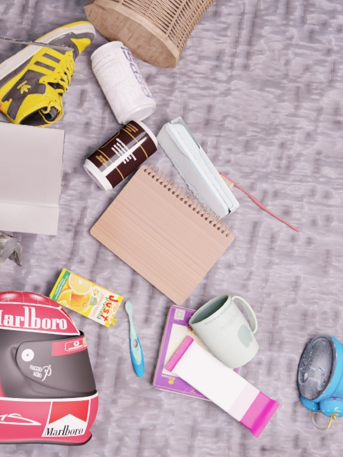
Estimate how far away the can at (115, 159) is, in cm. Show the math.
Edges: (92, 179), (150, 130)
Real span across the line of sight ≈ 13.7 cm
Span in the image = sqrt((150 - 92)^2 + (179 - 130)^2) = 76 px
Focal length ≈ 580 px
Distance = focal length * real span / span in the image = 580 * 13.7 / 76 = 104.6 cm
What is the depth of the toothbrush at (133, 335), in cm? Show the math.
Edges: (128, 301), (140, 377)
Real span across the line of sight ≈ 13.7 cm
Span in the image = sqrt((140 - 128)^2 + (377 - 301)^2) = 77 px
Distance = focal length * real span / span in the image = 580 * 13.7 / 77 = 103.2 cm
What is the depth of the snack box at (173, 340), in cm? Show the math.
Edges: (180, 306), (180, 394)
Real span across the line of sight ≈ 15.5 cm
Span in the image = 394 - 306 = 88 px
Distance = focal length * real span / span in the image = 580 * 15.5 / 88 = 102.2 cm
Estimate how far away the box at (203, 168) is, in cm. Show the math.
Edges: (164, 123), (227, 215)
Real span across the line of sight ≈ 20.1 cm
Span in the image = sqrt((227 - 164)^2 + (215 - 123)^2) = 112 px
Distance = focal length * real span / span in the image = 580 * 20.1 / 112 = 104.1 cm
